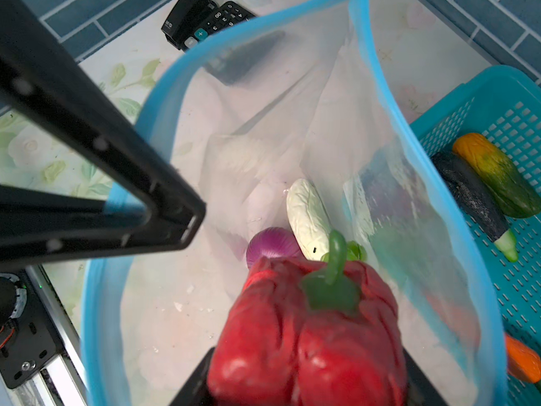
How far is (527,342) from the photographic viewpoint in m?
0.32

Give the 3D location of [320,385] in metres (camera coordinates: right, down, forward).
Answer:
(0.012, 0.040, 0.066)

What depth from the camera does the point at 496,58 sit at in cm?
43.5

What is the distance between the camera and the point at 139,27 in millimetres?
515

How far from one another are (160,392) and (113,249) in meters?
0.38

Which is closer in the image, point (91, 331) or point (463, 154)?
point (91, 331)

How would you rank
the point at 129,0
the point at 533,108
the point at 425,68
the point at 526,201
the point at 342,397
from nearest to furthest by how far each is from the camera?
the point at 342,397 → the point at 533,108 → the point at 526,201 → the point at 425,68 → the point at 129,0

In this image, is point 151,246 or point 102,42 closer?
point 151,246

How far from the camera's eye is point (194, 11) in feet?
1.54

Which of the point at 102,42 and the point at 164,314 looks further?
the point at 102,42

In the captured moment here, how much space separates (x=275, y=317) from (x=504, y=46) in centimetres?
56.9

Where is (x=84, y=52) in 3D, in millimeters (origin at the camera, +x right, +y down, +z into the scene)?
(-336, -258, 553)

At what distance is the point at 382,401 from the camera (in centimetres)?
6.4

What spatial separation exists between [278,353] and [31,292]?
47.9cm

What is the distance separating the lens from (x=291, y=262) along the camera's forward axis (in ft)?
0.30

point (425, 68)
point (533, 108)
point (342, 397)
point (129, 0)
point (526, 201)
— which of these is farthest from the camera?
point (129, 0)

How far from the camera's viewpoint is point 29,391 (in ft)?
1.29

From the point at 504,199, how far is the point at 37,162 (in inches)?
26.49

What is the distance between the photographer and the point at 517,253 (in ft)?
1.10

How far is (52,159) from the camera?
475 millimetres

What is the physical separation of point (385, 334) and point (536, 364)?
14.54 inches

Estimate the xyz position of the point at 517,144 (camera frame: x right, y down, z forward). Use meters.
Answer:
(0.316, -0.071, 0.329)

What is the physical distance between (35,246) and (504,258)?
1.518 ft
